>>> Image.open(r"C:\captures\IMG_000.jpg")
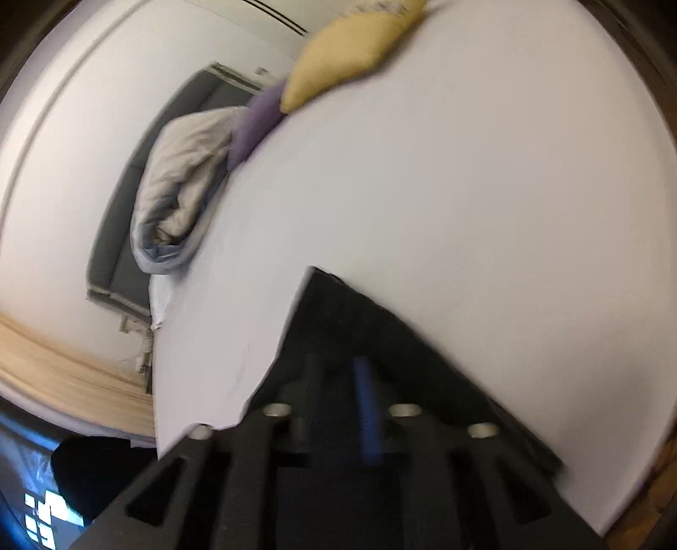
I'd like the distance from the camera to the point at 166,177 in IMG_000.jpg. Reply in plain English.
The camera is separated from the point at 166,177 in IMG_000.jpg by 80.4 centimeters.
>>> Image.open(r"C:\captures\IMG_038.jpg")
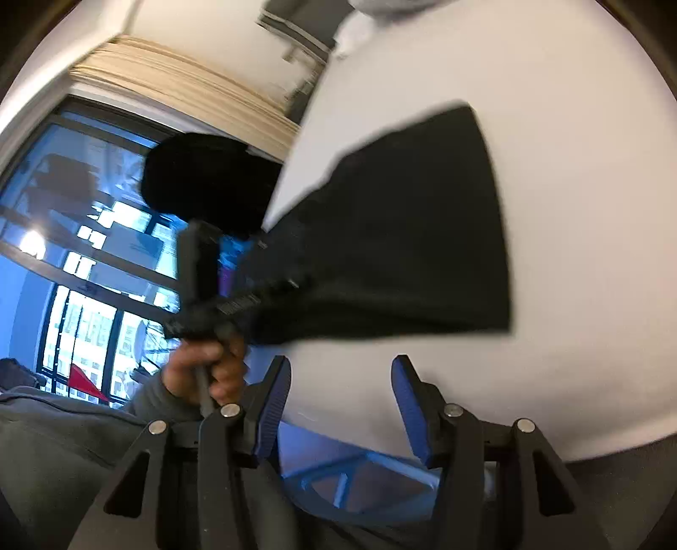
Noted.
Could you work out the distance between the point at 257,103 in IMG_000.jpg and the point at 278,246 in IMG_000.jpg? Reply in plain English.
The distance from the point at 257,103 in IMG_000.jpg to the point at 278,246 in IMG_000.jpg is 71.2 centimeters.
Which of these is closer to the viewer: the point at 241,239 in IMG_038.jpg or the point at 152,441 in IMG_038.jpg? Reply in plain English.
Of the two, the point at 241,239 in IMG_038.jpg and the point at 152,441 in IMG_038.jpg, the one nearest the camera is the point at 152,441 in IMG_038.jpg.
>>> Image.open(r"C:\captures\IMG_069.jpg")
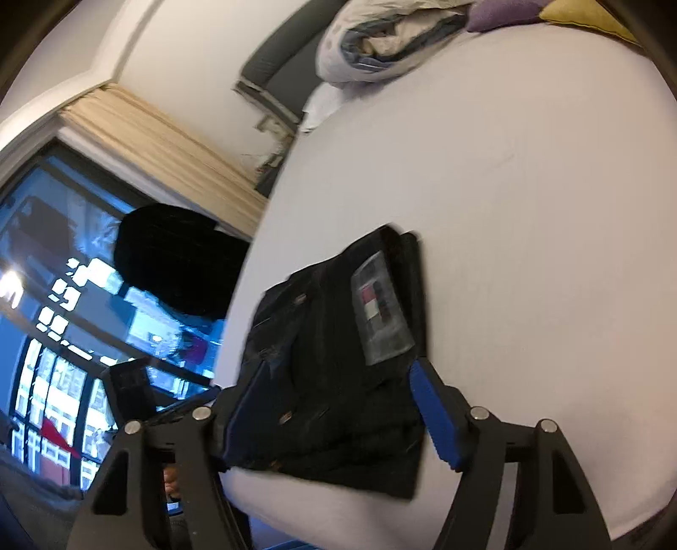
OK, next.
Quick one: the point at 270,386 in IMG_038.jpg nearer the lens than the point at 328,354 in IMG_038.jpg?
yes
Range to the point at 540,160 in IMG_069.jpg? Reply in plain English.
The z-distance from the camera to the point at 540,160 in IMG_069.jpg is 18.0 centimeters.
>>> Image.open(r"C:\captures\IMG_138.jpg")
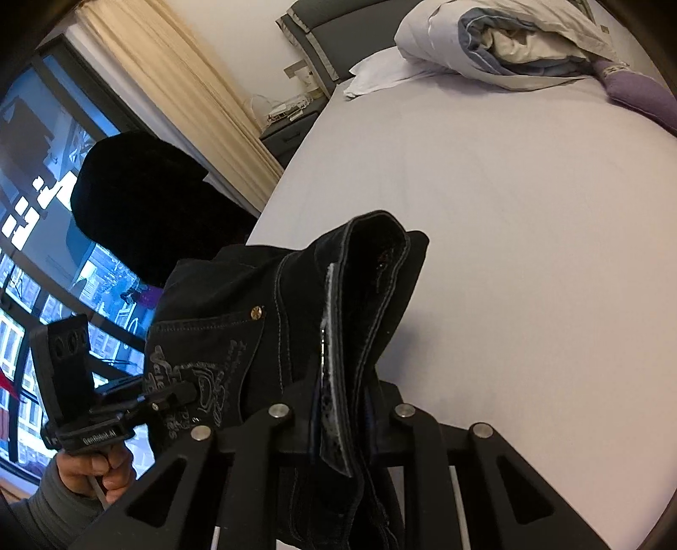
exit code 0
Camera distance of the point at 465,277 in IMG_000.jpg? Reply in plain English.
The estimated depth of the point at 465,277 in IMG_000.jpg from the camera is 14.2 centimeters.
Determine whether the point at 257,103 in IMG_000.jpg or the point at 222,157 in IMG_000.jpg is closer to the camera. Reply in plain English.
In the depth comparison of the point at 257,103 in IMG_000.jpg and the point at 222,157 in IMG_000.jpg, the closer one is the point at 257,103 in IMG_000.jpg.
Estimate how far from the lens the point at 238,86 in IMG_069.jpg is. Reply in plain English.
Relative to the camera, the point at 238,86 in IMG_069.jpg sits at a depth of 142.9 centimeters.
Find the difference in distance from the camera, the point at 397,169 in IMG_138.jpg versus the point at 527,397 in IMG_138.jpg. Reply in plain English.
The point at 397,169 in IMG_138.jpg sits deeper in the scene than the point at 527,397 in IMG_138.jpg, by 25.0 centimeters.
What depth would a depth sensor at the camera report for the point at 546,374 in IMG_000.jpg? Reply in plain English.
The scene depth at the point at 546,374 in IMG_000.jpg is 9.1 centimeters.
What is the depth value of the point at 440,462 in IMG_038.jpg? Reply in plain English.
The camera is separated from the point at 440,462 in IMG_038.jpg by 6.2 centimeters.
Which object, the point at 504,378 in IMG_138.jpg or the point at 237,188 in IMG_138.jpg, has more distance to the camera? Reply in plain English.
Of the two, the point at 504,378 in IMG_138.jpg and the point at 237,188 in IMG_138.jpg, the farther is the point at 237,188 in IMG_138.jpg.
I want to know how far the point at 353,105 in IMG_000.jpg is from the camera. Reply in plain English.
From the lens, the point at 353,105 in IMG_000.jpg is about 34.1 centimeters away.
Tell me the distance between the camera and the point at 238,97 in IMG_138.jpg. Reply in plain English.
From the look of it, the point at 238,97 in IMG_138.jpg is 142.1 centimeters from the camera.
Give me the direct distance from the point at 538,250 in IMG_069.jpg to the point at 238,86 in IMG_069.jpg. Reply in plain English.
The segment joining the point at 538,250 in IMG_069.jpg and the point at 238,86 in IMG_069.jpg has a length of 220.7 centimeters.
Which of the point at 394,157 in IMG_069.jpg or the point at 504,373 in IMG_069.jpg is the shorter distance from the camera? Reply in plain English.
Weighing the point at 394,157 in IMG_069.jpg against the point at 504,373 in IMG_069.jpg for camera distance, the nearer is the point at 504,373 in IMG_069.jpg.
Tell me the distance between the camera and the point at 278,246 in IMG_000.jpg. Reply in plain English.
The range from the camera to the point at 278,246 in IMG_000.jpg is 34.4 centimeters.
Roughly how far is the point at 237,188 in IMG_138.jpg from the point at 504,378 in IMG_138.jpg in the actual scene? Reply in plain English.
distance from the point at 237,188 in IMG_138.jpg to the point at 504,378 in IMG_138.jpg is roughly 171.8 centimeters
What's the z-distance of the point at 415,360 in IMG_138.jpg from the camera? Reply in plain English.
Measured from the camera, the point at 415,360 in IMG_138.jpg is 23.5 centimeters away.
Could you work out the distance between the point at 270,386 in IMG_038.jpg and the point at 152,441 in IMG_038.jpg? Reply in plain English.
The direct distance between the point at 270,386 in IMG_038.jpg and the point at 152,441 in IMG_038.jpg works out to 5.1 centimeters.
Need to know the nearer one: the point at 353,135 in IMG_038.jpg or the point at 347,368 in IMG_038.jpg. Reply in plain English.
Checking the point at 353,135 in IMG_038.jpg against the point at 347,368 in IMG_038.jpg, the one with less depth is the point at 347,368 in IMG_038.jpg.
